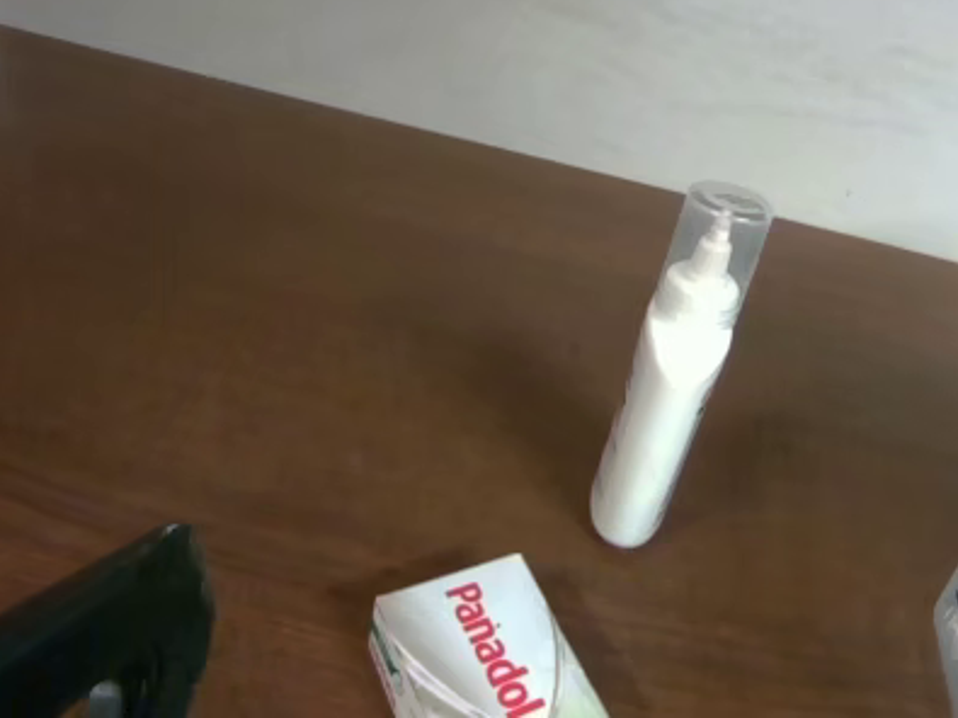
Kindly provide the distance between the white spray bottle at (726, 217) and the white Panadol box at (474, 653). Roughly 0.153 metres.
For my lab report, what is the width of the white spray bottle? Roughly 0.027 metres.
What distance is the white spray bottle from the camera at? Roughly 0.256 metres.
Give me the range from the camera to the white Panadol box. Roughly 0.228 metres.
